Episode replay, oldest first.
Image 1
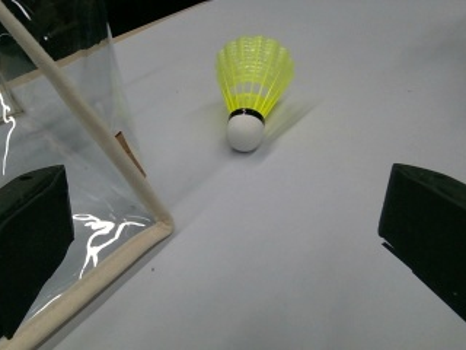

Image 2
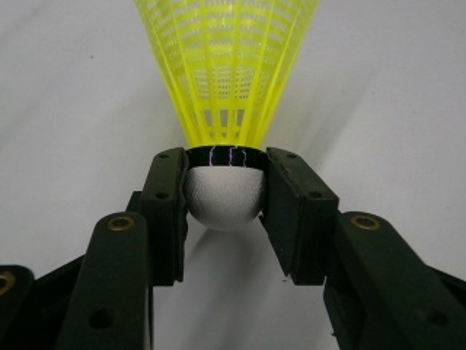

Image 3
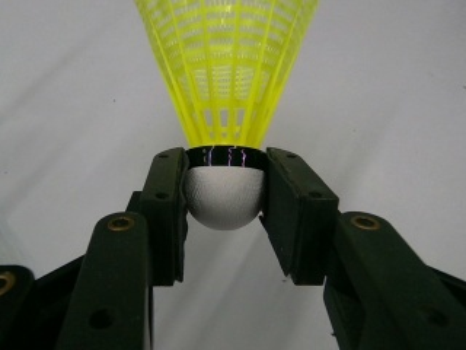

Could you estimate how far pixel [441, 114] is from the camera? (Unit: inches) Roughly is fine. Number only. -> 7
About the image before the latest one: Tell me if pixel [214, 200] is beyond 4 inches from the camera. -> no
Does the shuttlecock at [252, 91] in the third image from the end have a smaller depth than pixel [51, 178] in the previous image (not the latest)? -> no
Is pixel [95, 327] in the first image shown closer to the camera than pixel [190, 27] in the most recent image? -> no
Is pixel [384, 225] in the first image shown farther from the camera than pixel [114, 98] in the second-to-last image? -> no
